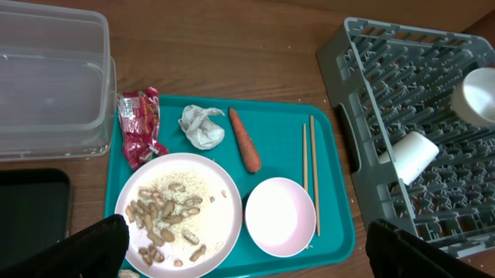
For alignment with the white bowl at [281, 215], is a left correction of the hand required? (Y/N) N
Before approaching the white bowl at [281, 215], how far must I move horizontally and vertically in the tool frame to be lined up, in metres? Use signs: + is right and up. [0.057, -0.234]
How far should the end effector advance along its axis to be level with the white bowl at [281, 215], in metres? 0.259
